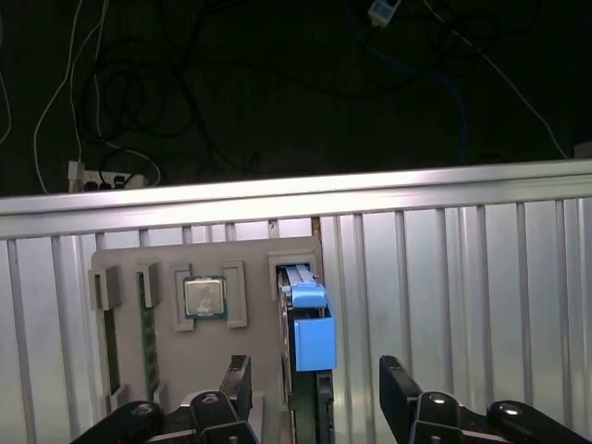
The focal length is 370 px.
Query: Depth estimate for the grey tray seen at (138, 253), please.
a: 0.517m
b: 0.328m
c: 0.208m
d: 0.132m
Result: b
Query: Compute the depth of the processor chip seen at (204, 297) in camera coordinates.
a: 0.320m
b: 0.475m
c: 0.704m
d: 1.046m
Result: a
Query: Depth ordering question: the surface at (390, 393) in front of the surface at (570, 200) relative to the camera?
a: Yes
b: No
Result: a
